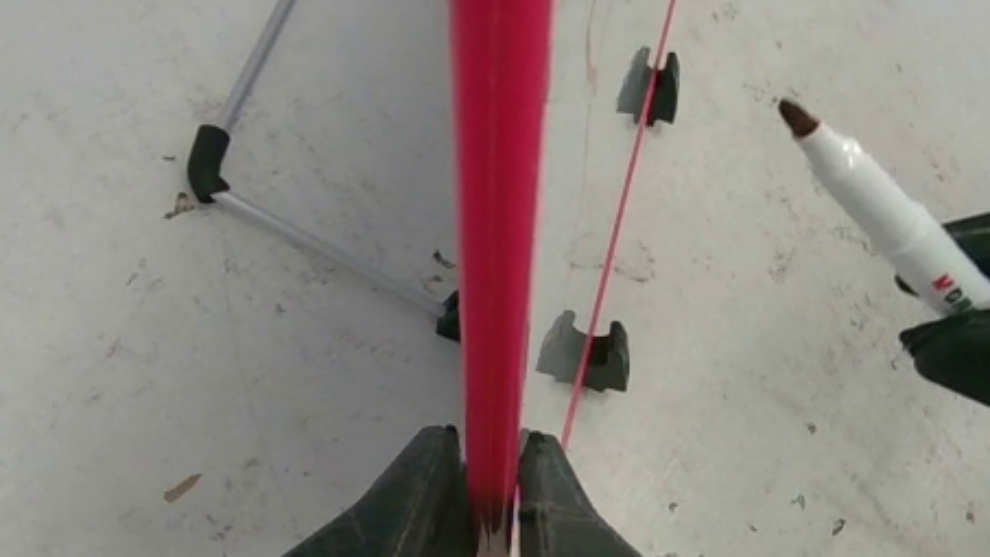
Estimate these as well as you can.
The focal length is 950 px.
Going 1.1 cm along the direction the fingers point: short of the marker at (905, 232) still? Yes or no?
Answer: Yes
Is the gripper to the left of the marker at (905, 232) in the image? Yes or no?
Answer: Yes
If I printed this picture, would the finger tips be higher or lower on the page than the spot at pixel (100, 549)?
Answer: Higher
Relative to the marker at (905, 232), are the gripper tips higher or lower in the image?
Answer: Lower
